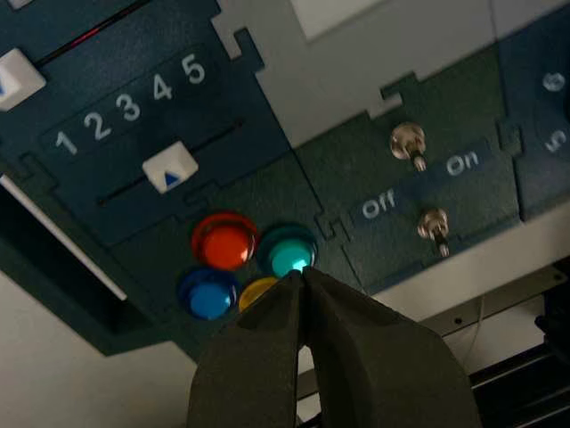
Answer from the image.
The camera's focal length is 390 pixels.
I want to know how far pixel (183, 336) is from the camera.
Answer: About 0.218 m.
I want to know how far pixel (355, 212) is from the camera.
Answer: About 0.198 m.
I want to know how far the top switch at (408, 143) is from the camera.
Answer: About 0.180 m.
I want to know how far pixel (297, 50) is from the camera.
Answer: About 0.154 m.
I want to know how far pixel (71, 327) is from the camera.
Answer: About 0.199 m.
